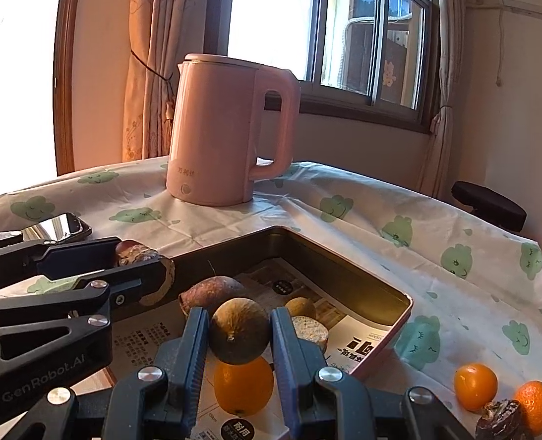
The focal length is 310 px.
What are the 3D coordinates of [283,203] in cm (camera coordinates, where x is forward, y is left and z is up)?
(44.9, -1.9, 2.4)

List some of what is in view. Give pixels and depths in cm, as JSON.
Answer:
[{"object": "tin", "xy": [391, 292], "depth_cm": 22.3}]

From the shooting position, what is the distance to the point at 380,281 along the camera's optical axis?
23.0cm

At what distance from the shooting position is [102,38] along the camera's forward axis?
773mm

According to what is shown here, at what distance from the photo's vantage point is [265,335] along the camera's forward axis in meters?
0.111

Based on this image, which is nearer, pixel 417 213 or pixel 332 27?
pixel 417 213

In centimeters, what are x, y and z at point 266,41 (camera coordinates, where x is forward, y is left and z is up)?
(123.9, 0.1, 82.9)

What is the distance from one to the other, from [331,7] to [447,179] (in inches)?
67.67

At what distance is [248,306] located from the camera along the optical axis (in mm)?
116

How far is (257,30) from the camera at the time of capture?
1.190 meters

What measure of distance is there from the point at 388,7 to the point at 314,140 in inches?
43.84

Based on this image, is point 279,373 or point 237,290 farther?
point 237,290

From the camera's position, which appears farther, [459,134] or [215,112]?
[459,134]

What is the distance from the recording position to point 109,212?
0.371 m

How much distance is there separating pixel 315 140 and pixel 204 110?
1.181 meters

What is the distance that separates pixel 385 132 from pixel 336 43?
0.630 meters

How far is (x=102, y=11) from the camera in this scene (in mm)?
726

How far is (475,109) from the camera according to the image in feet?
6.453
